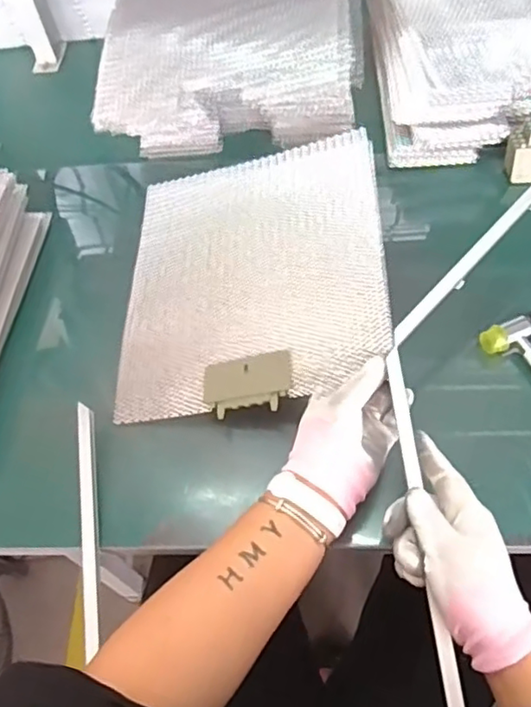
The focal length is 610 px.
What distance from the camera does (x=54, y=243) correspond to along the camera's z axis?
1243 millimetres

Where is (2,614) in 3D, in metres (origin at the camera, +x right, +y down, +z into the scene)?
(-0.475, 0.473, 1.084)

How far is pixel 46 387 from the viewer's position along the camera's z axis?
3.118 ft

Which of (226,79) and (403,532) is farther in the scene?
(226,79)

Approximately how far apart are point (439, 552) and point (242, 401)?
0.717 feet

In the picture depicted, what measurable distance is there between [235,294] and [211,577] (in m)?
0.300

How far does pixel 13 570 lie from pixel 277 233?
0.973 m

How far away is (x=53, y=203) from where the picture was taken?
1.219 m

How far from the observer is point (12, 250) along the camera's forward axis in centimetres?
68.1

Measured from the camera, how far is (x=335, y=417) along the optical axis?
482 mm

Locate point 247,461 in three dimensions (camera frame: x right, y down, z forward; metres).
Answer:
(-0.017, 0.106, 0.582)

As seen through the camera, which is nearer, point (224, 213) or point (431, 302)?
point (431, 302)

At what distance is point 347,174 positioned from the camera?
660mm

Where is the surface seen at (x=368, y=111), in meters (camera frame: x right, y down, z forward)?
(0.140, -0.326, 0.831)

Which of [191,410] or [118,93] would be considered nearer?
[191,410]

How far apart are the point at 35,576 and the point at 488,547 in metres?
1.085

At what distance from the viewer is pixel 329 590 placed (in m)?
1.215

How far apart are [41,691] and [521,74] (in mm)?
768

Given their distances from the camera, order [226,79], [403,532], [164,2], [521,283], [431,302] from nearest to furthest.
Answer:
[403,532] < [431,302] < [226,79] < [164,2] < [521,283]

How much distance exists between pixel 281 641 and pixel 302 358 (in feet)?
1.247

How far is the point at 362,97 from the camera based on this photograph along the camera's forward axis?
33.12 inches

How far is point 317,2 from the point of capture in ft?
2.302

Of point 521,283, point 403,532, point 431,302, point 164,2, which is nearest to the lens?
point 403,532
